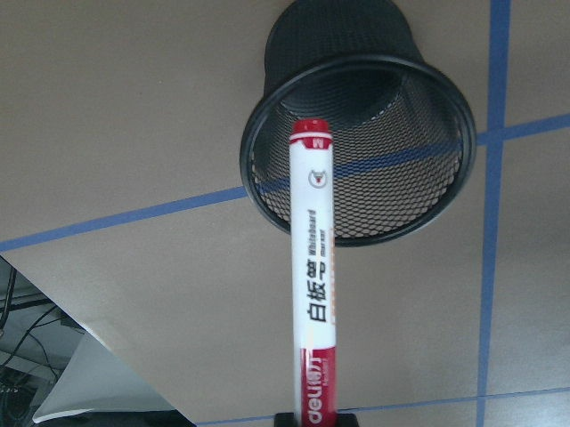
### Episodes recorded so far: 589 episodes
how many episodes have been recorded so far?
589 episodes

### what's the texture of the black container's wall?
fine wire mesh

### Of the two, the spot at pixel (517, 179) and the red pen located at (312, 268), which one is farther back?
spot at pixel (517, 179)

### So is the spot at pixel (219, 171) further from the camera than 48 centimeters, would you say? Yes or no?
no

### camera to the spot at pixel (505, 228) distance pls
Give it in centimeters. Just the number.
31.8

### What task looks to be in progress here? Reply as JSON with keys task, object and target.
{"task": "put the marker in the cup", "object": "whiteboard marker", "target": "black mesh cup"}

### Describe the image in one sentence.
A gripper holds a red and white whiteboard marker over a black mesh cup lying on its side on a light surface marked with blue lines.

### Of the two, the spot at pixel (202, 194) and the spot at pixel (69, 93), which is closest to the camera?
spot at pixel (69, 93)

